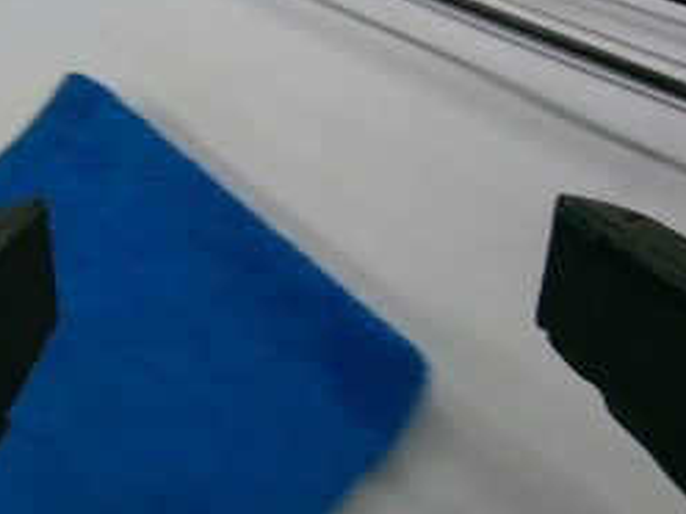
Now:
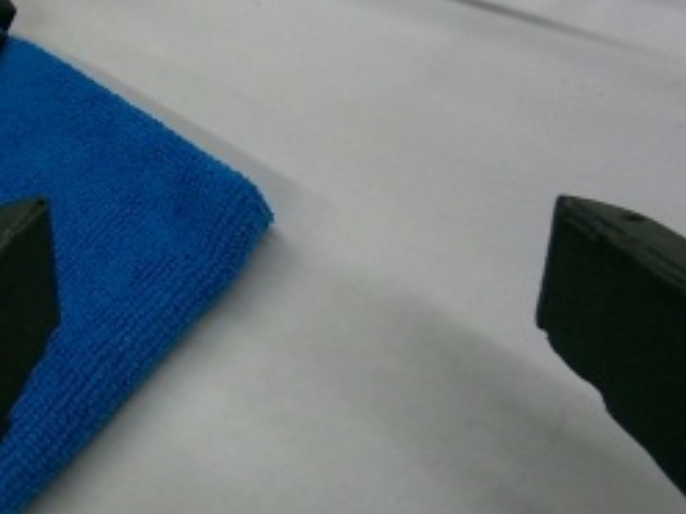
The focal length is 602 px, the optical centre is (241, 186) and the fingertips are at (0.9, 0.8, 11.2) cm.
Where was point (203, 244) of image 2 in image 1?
[363, 412]
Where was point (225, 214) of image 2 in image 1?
[387, 382]
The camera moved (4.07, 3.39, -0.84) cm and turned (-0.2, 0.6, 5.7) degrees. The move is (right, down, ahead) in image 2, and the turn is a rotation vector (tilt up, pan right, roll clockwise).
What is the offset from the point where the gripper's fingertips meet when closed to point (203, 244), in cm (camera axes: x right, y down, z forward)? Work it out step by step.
In image 1: (363, 412)
Lens distortion: small
Without the rotation = (363, 412) rotated by (0.2, -0.6, -5.7) degrees = (378, 396)
Parallax in x = 378 − 203 = 175 px
Pixels from centre = 378 − 241 = 137 px
Depth = (focal length × move right − pixels from centre × move ahead) ÷ parallax = (602 × 4.07 − 137 × (-0.84)) ÷ 175 = (2450.14 − (-115.08)) ÷ 175 = 2565.22 ÷ 175 = 14.7 cm
Right of the camera = (x − centre x) × depth ÷ focal length = (203 − 241) × 14.7 ÷ 602 = -0.9 cm
Down from the camera = (y − centre y) × depth ÷ focal length = (244 − 186) × 14.7 ÷ 602 = 1.4 cm
From the fingertips = (right, down, depth) − fingertips = (-0.9, 1.4, 14.7) − (0.9, 0.8, 11.2) = (-1.8, 0.6, 3.5) cm
Between the fingers? no
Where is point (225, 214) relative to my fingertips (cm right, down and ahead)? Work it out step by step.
In image 1: (387, 382)
Lens distortion: small
Without the rotation = (387, 382) rotated by (0.2, -0.6, -5.7) degrees = (399, 364)
Parallax in x = 399 − 225 = 174 px
Pixels from centre = 399 − 241 = 158 px
Depth = (focal length × move right − pixels from centre × move ahead) ÷ parallax = (602 × 4.07 − 158 × (-0.84)) ÷ 174 = (2450.14 − (-132.72)) ÷ 174 = 2582.86 ÷ 174 = 14.8 cm
Right of the camera = (x − centre x) × depth ÷ focal length = (225 − 241) × 14.8 ÷ 602 = -0.4 cm
Down from the camera = (y − centre y) × depth ÷ focal length = (214 − 186) × 14.8 ÷ 602 = 0.7 cm
From the fingertips = (right, down, depth) − fingertips = (-0.4, 0.7, 14.8) − (0.9, 0.8, 11.2) = (-1.3, -0.1, 3.6) cm
Between the fingers? no
